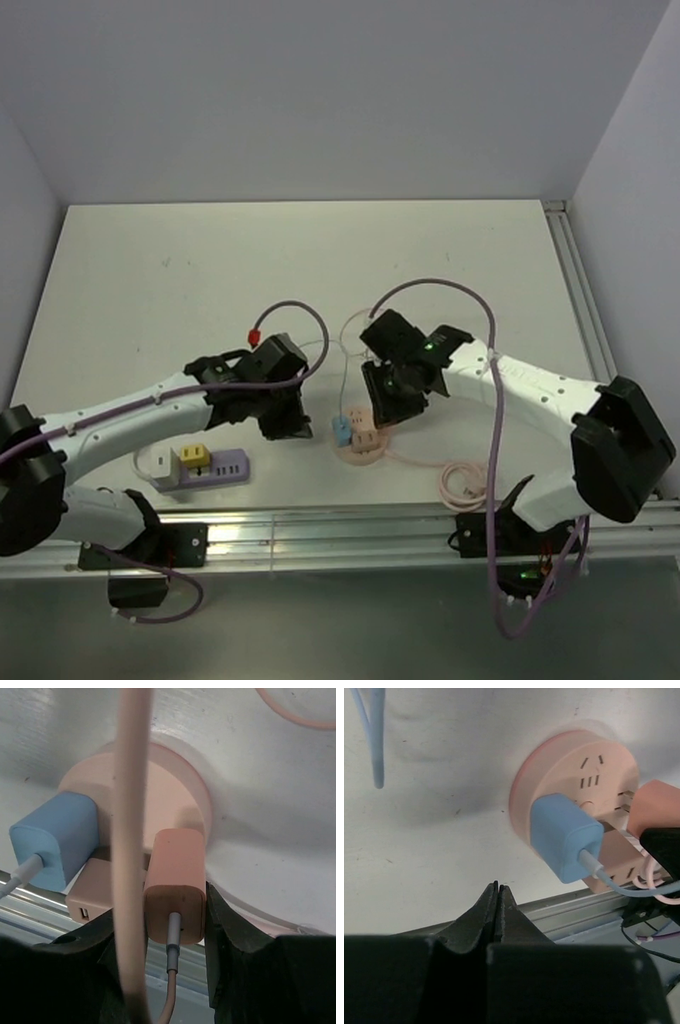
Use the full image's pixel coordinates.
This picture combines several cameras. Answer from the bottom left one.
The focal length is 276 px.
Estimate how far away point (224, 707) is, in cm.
14.9
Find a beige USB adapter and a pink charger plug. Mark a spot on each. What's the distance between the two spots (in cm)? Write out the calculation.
Beige USB adapter: pixel (94, 891), depth ≈ 15.1 cm
Pink charger plug: pixel (175, 887), depth ≈ 11.3 cm
Offset in the image plane ≈ 4.7 cm
Depth offset = 15.1 - 11.3 = 3.8 cm
Total distance = √(offset in the image plane² + depth offset²) = √(4.7² + 3.8²) = 6.0 cm
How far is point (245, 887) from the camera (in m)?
0.218
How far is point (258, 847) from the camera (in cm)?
19.5
